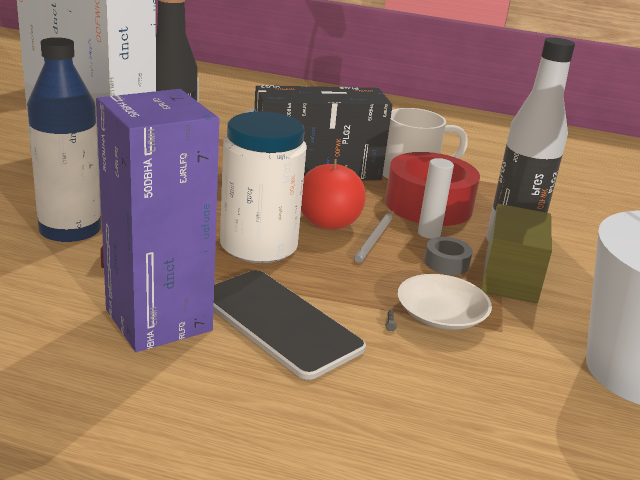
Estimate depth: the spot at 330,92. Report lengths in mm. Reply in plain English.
Along the camera's viewing axis, the spot at 330,92 is 988 millimeters out.
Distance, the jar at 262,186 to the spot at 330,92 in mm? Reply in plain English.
The Euclidean distance from the jar at 262,186 to the spot at 330,92 measures 270 millimeters.
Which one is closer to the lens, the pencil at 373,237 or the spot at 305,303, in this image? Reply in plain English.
Out of the pencil at 373,237 and the spot at 305,303, closest to the camera is the spot at 305,303.
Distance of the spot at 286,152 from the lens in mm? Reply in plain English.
The distance between the camera and the spot at 286,152 comes out to 758 millimeters.
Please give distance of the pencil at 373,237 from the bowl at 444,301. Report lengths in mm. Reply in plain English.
The direct distance between the pencil at 373,237 and the bowl at 444,301 works out to 127 millimeters.
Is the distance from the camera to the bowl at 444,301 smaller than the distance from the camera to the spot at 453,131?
yes
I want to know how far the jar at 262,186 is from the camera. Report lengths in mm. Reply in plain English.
The distance between the camera and the jar at 262,186 comes out to 763 millimeters.
